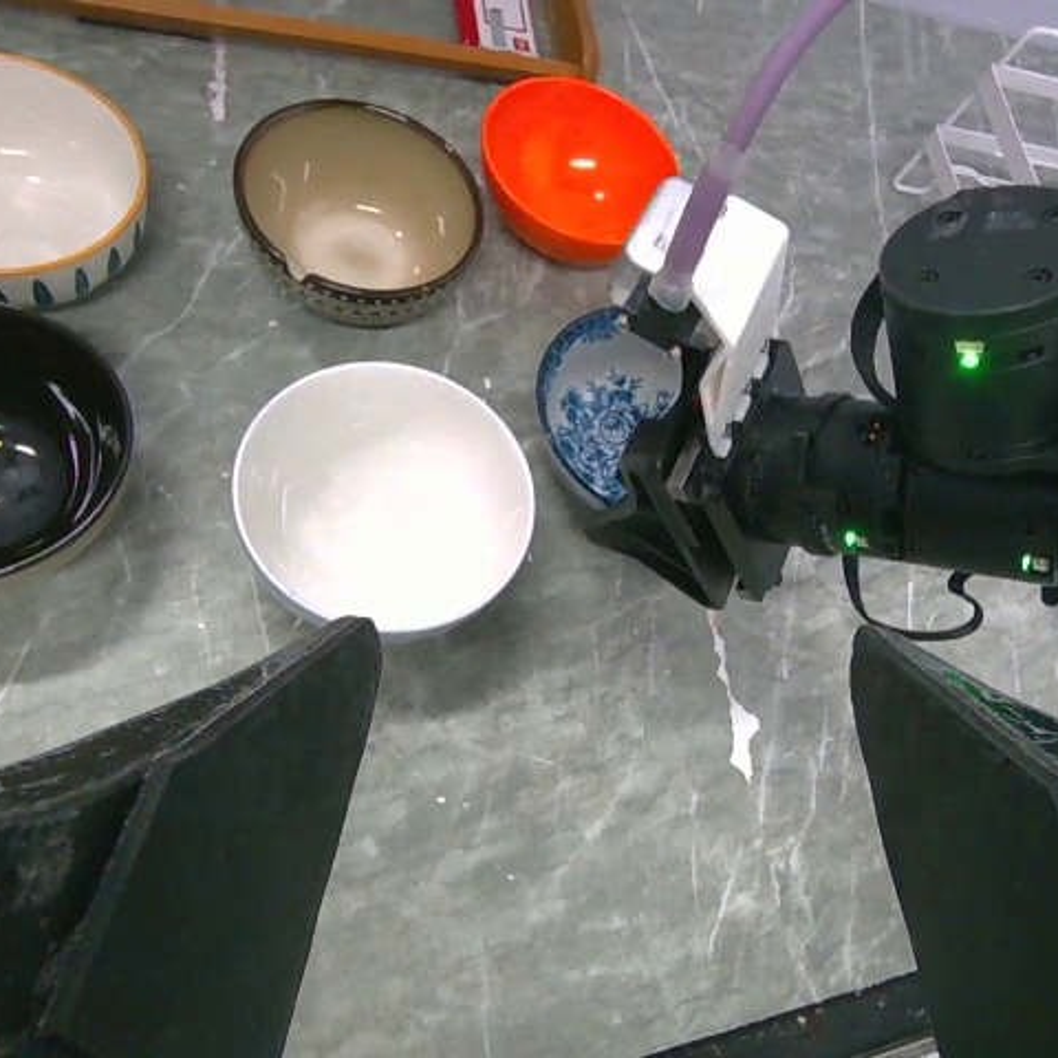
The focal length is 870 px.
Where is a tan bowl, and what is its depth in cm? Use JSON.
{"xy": [360, 203], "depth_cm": 44.0}
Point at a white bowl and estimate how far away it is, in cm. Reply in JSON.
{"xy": [384, 486], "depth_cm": 39.3}
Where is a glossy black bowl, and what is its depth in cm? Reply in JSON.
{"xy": [20, 406], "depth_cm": 34.1}
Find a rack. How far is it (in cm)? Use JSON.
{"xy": [448, 54], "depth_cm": 49.0}
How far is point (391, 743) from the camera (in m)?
0.369
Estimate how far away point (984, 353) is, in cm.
21.9
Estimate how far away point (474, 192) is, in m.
0.423
